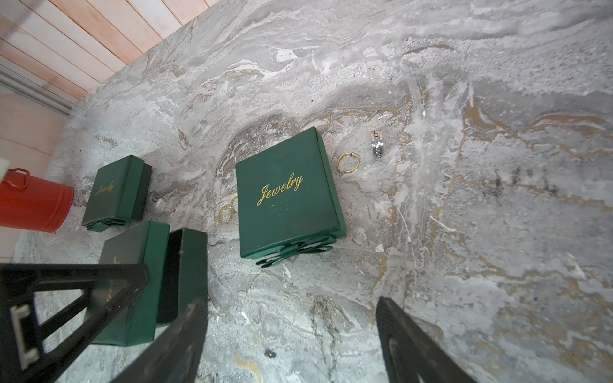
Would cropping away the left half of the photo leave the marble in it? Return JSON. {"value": "yes"}
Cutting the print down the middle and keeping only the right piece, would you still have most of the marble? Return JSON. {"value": "yes"}
